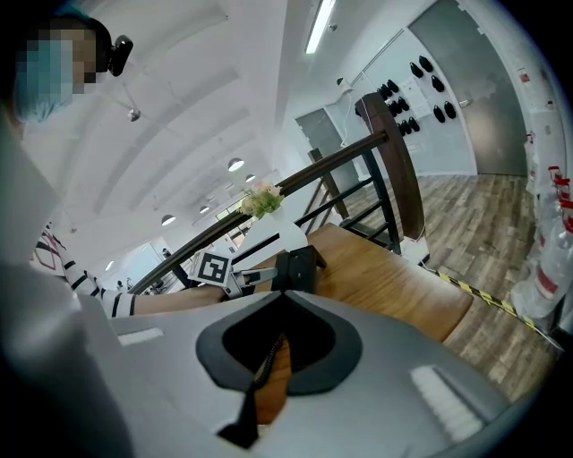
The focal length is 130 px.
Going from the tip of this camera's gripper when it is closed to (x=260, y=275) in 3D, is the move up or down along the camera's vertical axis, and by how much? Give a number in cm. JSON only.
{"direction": "down", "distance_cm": 6.7}

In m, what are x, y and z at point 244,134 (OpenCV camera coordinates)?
(-1.352, -3.243, 4.224)

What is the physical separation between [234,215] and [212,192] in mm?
5564

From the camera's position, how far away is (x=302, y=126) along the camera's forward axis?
9.888 feet

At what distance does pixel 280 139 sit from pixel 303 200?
225.8 cm

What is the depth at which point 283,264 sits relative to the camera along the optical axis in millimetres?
366

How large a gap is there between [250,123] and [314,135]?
2320 millimetres

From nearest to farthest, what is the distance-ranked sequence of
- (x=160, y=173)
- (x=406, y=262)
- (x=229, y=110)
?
1. (x=406, y=262)
2. (x=229, y=110)
3. (x=160, y=173)

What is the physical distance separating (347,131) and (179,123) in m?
4.402

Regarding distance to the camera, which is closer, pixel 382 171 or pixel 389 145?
pixel 389 145

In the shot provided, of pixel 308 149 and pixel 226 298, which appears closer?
pixel 226 298

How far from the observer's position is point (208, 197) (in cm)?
534.9

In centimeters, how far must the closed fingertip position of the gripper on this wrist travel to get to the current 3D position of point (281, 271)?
25.7

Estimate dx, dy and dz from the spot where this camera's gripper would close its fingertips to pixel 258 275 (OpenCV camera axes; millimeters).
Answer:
(-52, 66, 205)

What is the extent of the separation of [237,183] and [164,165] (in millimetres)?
2937

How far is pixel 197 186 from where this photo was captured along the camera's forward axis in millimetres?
4849

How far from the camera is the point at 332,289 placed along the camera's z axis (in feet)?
1.014

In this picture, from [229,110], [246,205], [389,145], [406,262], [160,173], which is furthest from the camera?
[160,173]

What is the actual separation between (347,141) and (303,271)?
4450 mm

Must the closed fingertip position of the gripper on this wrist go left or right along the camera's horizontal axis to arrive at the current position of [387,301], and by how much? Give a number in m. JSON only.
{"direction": "right", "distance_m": 0.206}

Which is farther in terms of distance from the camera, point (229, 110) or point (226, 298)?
point (229, 110)

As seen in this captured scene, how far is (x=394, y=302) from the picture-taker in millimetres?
189

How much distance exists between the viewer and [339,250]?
0.430 meters

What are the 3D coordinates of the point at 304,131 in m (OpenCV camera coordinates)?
(0.567, -2.425, 3.051)

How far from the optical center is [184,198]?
4.865 m

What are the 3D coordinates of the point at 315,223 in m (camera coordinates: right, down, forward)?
(0.577, -0.038, 2.347)

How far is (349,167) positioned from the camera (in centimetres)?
309.5
